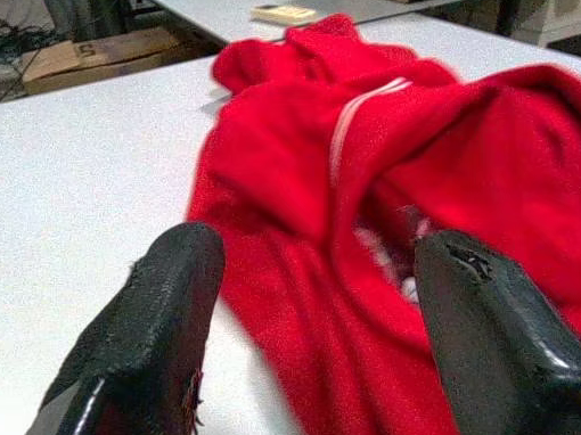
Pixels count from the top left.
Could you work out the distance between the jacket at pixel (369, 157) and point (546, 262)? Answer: 94 millimetres.
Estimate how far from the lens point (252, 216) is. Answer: 283 millimetres.
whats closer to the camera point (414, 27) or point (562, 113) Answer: Point (562, 113).
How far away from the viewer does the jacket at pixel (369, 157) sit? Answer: 234 millimetres.
